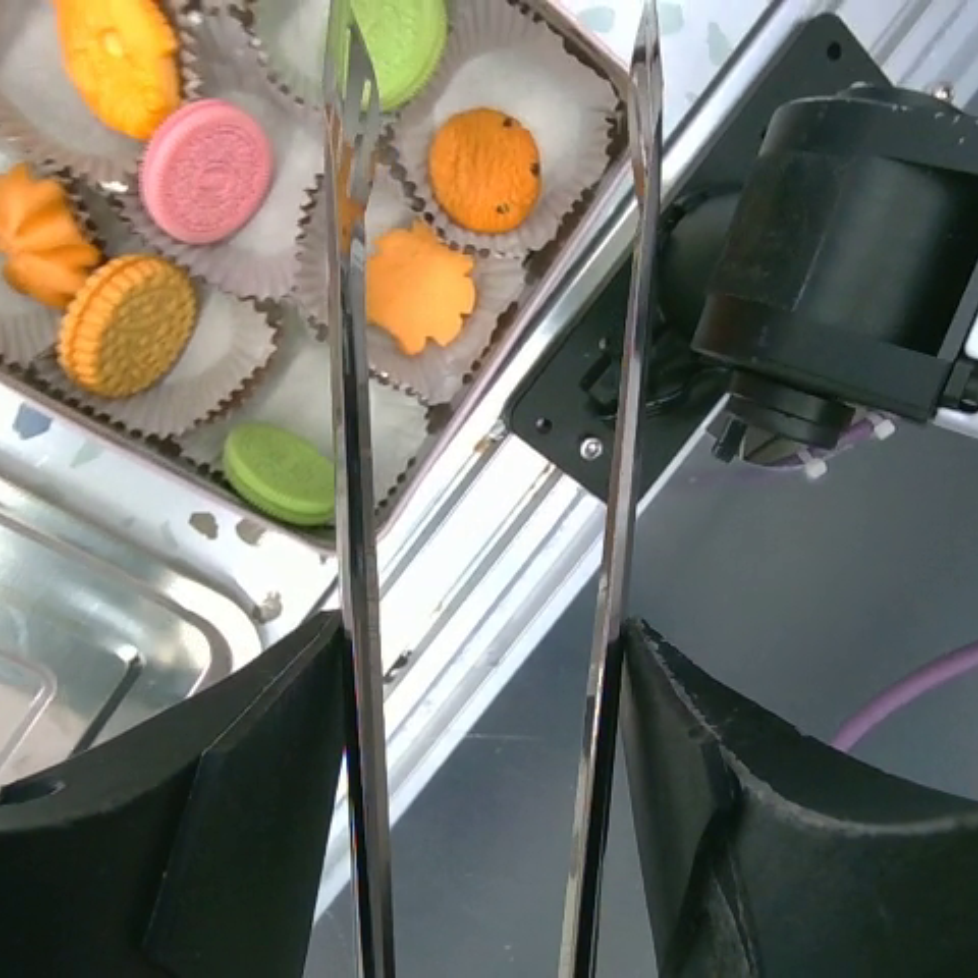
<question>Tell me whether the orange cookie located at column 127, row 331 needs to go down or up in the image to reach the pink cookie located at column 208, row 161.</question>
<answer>Up</answer>
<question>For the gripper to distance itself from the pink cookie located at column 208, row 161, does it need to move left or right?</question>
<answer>Right</answer>
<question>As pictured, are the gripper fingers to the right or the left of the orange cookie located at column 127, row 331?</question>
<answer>Right</answer>
